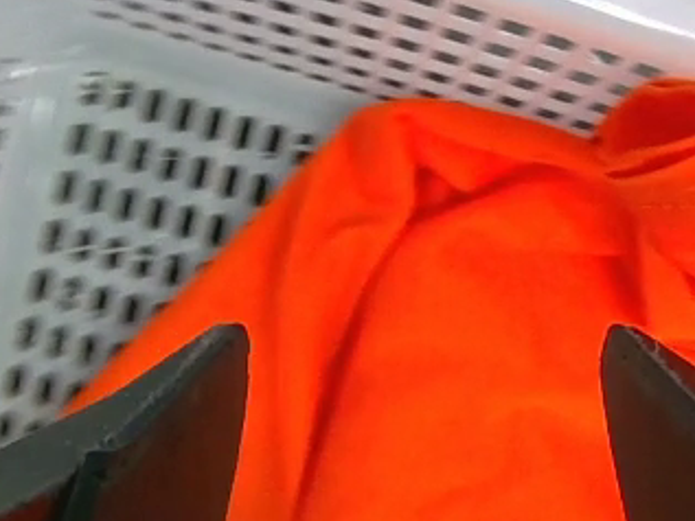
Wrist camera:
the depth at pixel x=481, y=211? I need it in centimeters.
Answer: About 24.5 cm.
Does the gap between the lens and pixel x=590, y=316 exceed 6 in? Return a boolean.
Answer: True
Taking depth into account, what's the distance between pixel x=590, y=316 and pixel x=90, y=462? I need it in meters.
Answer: About 0.185 m.
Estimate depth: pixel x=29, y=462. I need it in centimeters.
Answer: About 9.4 cm.
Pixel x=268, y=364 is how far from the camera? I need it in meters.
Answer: About 0.259 m.
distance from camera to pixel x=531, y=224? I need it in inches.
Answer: About 9.7 in.
